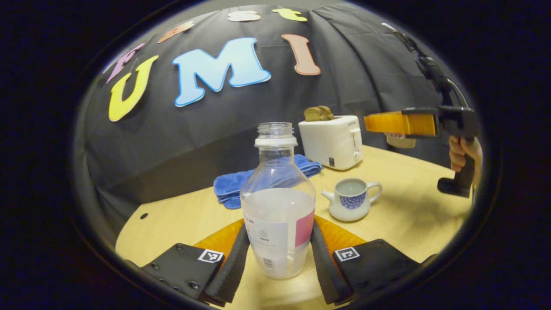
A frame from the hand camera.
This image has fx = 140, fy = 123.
Would point column 275, row 107 be more than 20 cm from the camera in this shot? Answer yes or no.
Yes.
Depth-wise, point column 257, row 109 or the teapot at column 352, row 199: which comes first?
The teapot at column 352, row 199.
which is nearer, point column 206, row 226 or point column 285, row 82
Point column 206, row 226.
Which is nearer to the camera, would you say: point column 354, row 184 or point column 281, row 55?
Point column 354, row 184.
